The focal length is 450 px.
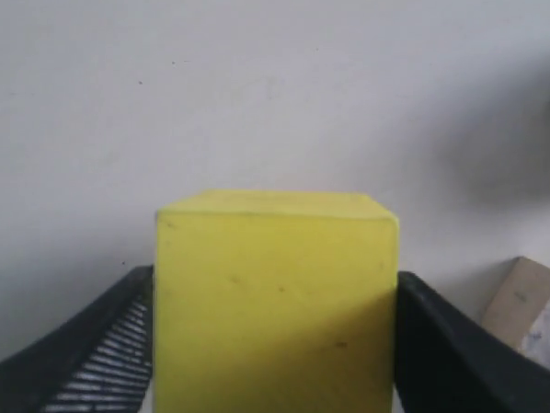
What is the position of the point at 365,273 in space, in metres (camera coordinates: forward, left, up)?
(0.110, -0.022, -0.016)

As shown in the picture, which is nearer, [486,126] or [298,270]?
[298,270]

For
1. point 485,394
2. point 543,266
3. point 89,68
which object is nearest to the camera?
point 485,394

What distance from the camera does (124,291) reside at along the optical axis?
10.0 centimetres

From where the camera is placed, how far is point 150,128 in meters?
0.218

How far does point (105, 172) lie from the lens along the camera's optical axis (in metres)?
0.223

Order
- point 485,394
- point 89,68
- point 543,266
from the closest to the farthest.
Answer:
point 485,394 < point 543,266 < point 89,68

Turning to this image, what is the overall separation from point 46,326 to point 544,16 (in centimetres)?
27.6

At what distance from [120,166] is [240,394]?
0.471ft

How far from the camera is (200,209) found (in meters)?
0.112

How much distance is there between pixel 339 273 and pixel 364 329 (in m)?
0.014

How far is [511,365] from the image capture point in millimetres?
77

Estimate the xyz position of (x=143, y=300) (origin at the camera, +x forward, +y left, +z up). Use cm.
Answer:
(10.3, 2.9, -2.1)

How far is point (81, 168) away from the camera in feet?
0.734

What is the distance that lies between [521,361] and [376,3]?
0.171m

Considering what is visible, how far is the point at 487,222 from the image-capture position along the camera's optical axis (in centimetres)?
20.9

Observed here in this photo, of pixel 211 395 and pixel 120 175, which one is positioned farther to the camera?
pixel 120 175

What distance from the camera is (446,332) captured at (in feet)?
0.286

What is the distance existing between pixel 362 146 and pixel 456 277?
0.243 feet

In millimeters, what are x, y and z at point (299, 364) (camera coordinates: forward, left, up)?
(112, -6, -38)

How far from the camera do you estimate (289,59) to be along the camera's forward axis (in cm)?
20.8

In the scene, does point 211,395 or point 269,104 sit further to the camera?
point 269,104

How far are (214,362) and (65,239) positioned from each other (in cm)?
14.8
